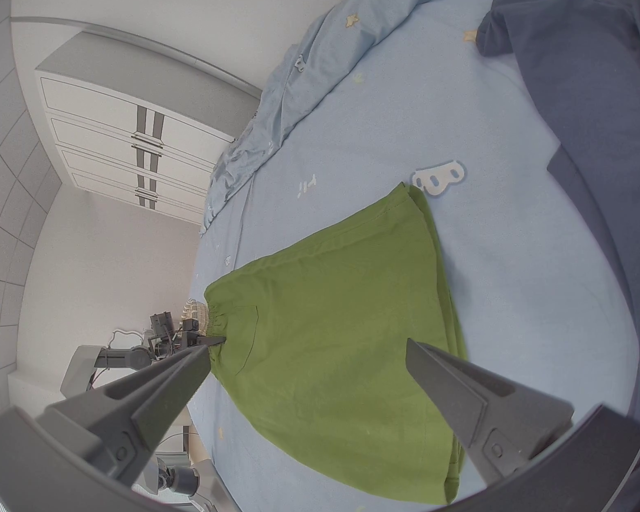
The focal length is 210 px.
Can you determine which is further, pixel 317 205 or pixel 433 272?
pixel 317 205

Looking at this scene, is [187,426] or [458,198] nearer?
[458,198]

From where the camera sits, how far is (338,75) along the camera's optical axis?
35.7 centimetres

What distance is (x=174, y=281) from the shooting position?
2.32m

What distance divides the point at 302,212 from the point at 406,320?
0.802 ft

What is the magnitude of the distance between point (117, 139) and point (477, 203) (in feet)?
6.40

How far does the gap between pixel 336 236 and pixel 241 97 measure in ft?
5.22

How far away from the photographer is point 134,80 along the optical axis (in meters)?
0.73

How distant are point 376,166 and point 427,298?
0.551ft

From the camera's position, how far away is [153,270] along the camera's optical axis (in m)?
2.15

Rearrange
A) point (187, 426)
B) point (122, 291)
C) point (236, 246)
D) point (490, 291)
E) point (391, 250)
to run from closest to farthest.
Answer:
point (490, 291) → point (391, 250) → point (236, 246) → point (122, 291) → point (187, 426)

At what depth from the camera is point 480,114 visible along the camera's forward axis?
14.9 centimetres

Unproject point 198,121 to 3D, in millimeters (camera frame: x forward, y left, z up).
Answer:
(998, 712, 801)

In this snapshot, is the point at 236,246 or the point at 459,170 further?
the point at 236,246

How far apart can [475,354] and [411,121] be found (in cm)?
24.3

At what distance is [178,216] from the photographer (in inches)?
84.97

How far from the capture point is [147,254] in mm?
2082

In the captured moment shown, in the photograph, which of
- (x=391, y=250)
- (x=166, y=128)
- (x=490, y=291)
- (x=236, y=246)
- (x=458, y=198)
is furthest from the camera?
(x=166, y=128)

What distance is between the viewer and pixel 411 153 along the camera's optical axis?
208mm

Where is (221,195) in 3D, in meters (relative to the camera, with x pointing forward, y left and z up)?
(0.870, 0.440, 0.270)

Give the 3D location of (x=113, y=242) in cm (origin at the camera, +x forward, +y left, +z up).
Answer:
(181.6, 241.5, 12.4)

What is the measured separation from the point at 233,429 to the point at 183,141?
155.0 centimetres

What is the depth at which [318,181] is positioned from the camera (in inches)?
13.32
